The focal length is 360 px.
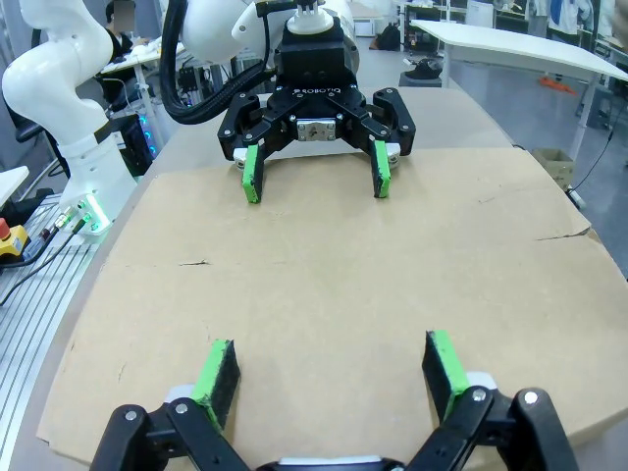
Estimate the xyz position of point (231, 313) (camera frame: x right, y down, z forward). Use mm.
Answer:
(-42, 34, 171)

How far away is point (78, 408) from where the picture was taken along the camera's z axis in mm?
132

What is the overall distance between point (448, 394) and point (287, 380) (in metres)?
0.07

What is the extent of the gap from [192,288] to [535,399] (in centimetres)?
16.7

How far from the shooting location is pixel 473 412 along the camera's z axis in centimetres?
8.2

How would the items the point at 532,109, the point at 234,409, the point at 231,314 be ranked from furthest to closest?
the point at 532,109
the point at 231,314
the point at 234,409

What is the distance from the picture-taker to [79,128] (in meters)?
0.50

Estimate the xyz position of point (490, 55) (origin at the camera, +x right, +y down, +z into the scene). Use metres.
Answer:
(0.692, -0.749, 1.139)

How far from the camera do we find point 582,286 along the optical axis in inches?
6.31

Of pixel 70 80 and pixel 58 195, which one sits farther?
pixel 58 195

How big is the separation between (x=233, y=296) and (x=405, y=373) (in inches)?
3.68

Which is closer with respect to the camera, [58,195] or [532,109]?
[58,195]

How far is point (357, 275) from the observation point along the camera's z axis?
0.599 feet

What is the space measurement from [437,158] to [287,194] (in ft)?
0.49

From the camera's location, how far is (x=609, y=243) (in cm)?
141.0

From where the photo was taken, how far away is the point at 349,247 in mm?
199

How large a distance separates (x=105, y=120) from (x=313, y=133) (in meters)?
0.47

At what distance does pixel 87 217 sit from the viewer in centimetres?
59.8

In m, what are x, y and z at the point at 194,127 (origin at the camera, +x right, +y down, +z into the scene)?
(-0.232, -0.228, 0.633)

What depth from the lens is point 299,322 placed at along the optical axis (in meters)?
0.17

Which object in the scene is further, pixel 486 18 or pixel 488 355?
pixel 486 18

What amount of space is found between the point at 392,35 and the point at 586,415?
433.2 cm

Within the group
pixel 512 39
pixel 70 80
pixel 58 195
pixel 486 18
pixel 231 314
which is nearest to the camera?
pixel 231 314
